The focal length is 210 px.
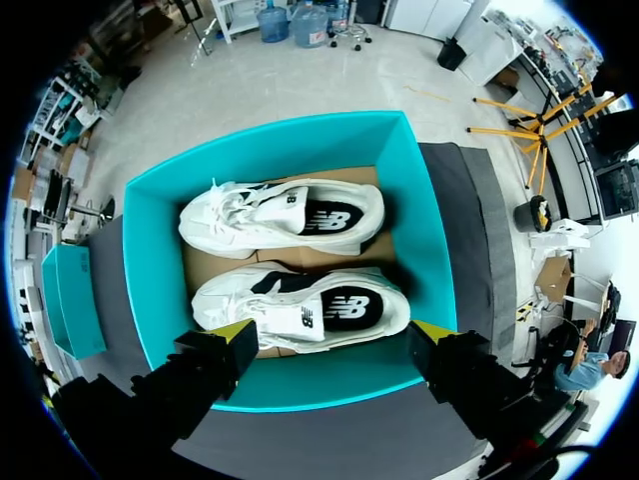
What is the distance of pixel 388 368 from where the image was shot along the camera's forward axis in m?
0.214

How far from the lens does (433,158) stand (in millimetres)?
343

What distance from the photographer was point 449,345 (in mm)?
70

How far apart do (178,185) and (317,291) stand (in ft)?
0.802

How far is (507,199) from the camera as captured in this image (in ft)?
3.882

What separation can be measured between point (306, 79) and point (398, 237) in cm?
151.6

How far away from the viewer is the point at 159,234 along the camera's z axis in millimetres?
236

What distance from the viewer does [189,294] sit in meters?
0.291

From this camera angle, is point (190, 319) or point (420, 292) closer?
point (420, 292)

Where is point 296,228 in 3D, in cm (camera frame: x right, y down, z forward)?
(-3.8, -1.8, 21.2)

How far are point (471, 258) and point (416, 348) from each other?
0.325m

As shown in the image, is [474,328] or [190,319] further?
[474,328]

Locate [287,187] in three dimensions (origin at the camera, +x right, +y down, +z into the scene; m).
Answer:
(-0.051, -0.064, 0.220)

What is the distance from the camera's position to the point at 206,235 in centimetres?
23.6

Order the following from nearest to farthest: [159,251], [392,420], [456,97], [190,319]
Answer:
1. [159,251]
2. [190,319]
3. [392,420]
4. [456,97]

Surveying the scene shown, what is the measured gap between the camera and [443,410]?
0.310 meters

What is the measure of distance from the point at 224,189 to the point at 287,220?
3.88 inches
